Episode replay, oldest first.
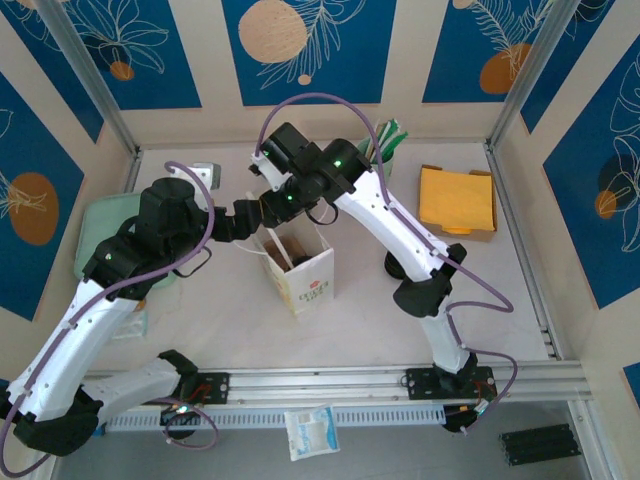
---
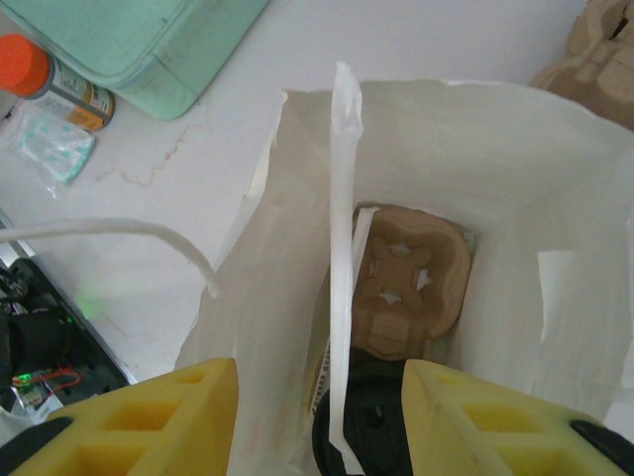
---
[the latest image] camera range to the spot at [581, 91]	11.5 in
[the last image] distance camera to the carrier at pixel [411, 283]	14.3 in
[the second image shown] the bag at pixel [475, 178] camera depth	6.9 in
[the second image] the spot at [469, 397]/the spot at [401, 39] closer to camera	the spot at [469, 397]
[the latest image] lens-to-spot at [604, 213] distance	4.6 in
